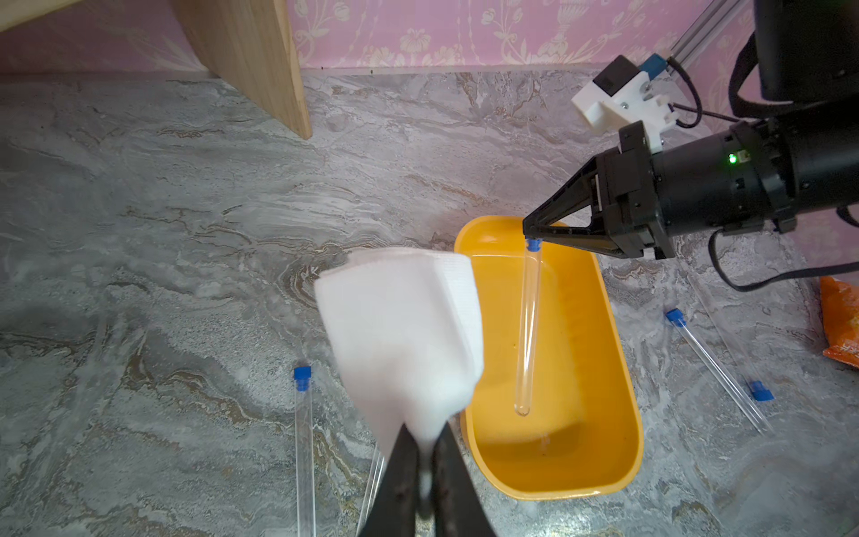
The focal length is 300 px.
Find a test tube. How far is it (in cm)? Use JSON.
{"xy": [528, 334], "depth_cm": 34.5}
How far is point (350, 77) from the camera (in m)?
0.472
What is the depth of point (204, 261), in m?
0.327
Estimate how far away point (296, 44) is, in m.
0.452
